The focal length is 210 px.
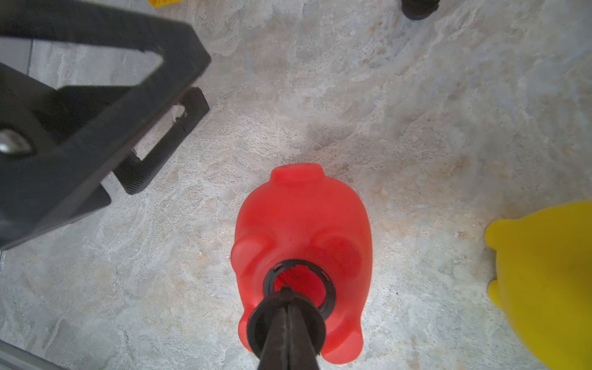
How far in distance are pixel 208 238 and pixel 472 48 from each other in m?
0.326

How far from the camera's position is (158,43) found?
7.7 centimetres

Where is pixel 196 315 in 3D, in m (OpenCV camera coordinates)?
(-0.106, 0.132, 0.247)

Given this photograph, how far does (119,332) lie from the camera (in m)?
0.268

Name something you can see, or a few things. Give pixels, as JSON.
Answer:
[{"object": "red pig", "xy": [301, 217]}]

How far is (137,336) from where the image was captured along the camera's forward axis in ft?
0.860

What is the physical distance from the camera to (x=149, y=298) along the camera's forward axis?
26.0 centimetres

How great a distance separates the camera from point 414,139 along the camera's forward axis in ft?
0.674

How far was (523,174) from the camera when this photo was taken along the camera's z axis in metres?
0.187

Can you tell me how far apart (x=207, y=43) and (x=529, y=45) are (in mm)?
324

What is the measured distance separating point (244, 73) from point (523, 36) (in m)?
0.270

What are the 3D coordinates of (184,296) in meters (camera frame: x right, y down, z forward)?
(-0.123, 0.113, 0.251)

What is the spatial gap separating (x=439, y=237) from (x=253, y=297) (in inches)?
7.21

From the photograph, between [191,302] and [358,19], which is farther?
[191,302]

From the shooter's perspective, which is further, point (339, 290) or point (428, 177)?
point (428, 177)

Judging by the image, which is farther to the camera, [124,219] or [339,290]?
[124,219]

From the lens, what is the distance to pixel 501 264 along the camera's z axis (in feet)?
0.534

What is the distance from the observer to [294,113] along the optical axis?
0.753 feet
